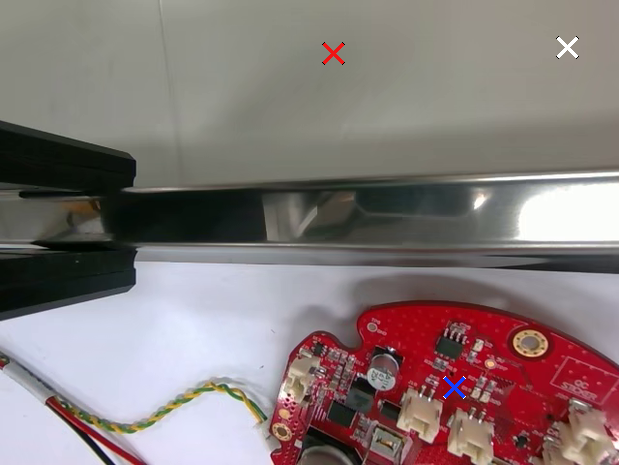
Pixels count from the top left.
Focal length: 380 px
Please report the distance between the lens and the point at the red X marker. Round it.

Approx. 0.10 m

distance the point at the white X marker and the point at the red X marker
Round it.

Approx. 0.05 m

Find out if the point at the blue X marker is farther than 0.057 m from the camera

Yes

